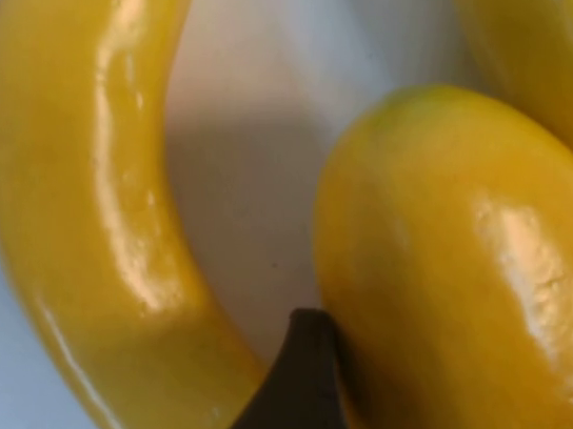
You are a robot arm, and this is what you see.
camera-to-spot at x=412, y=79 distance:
14 centimeters
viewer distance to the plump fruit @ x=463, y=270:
9 centimeters
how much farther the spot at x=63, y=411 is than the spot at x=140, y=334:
5 centimeters
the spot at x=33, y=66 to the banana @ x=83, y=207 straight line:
3 centimeters
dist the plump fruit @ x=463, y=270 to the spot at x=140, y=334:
6 centimeters
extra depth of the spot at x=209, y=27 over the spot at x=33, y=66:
3 centimeters
